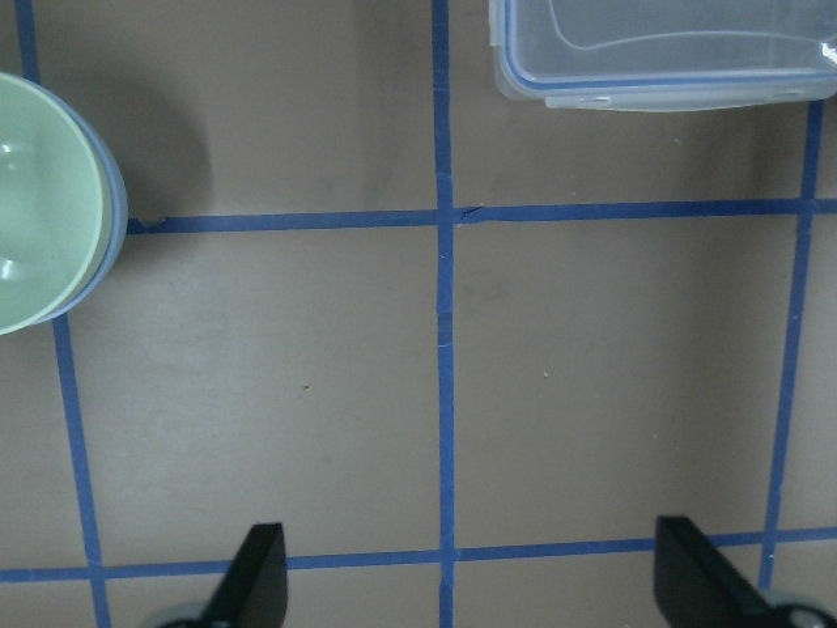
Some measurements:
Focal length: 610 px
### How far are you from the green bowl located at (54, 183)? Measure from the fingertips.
Around 32.5cm

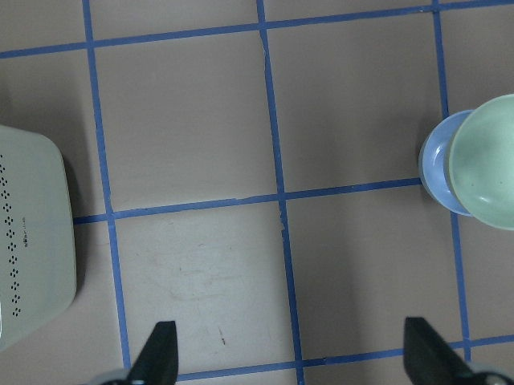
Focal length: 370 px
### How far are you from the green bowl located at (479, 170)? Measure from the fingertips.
Around 43.1cm

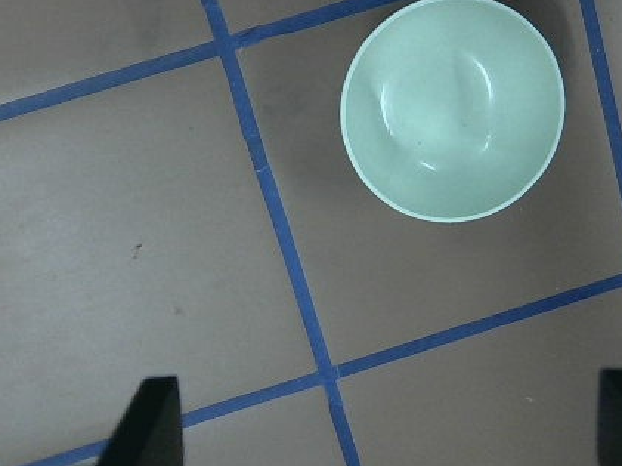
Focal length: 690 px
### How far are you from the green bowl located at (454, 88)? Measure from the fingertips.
Around 31.2cm

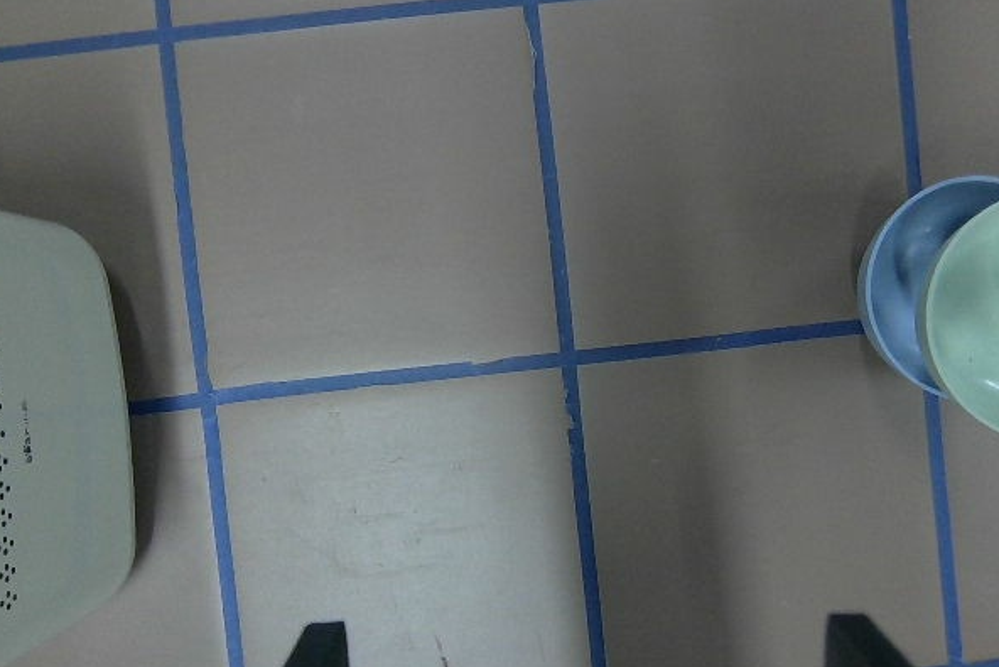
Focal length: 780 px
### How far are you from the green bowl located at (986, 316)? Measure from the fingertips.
Around 45.0cm

